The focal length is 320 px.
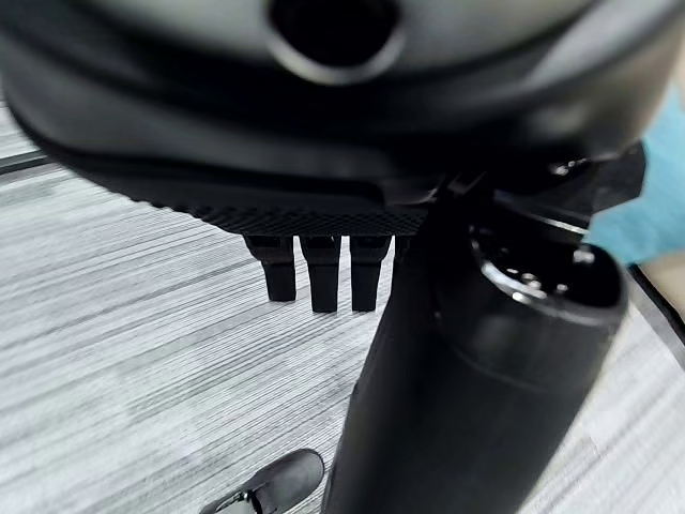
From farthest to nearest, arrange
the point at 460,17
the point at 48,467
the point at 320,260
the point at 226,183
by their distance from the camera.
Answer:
the point at 48,467 → the point at 320,260 → the point at 226,183 → the point at 460,17

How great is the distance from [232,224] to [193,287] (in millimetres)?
632

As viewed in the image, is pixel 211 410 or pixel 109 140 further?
pixel 211 410

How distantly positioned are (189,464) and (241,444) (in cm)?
7.9

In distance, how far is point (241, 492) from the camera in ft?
1.49

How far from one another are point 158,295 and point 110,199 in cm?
25.4

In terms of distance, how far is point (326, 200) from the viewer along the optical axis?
0.224 feet

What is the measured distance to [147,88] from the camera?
0.05 metres

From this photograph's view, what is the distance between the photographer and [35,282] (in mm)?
598

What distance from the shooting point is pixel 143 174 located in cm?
6.2

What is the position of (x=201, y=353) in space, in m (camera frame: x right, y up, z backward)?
(-0.285, -0.154, -0.592)

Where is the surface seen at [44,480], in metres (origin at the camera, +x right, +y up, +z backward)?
(-0.473, -0.318, -0.478)

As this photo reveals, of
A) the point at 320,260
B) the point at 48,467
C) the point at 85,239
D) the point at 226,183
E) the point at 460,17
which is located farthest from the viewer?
the point at 85,239

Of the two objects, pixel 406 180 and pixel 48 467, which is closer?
pixel 406 180

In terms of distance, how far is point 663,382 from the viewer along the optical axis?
0.81 m

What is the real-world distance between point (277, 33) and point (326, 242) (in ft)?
0.39

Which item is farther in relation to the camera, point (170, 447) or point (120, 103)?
point (170, 447)

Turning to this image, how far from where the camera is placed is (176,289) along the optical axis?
2.091 ft

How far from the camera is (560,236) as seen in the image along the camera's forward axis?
63 millimetres

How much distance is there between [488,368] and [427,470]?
0.103ft

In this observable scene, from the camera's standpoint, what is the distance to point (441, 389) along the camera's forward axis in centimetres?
6.7

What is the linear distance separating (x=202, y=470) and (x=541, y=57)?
0.65m

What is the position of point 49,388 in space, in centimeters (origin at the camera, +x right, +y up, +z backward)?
(-50.5, -19.4, -52.7)
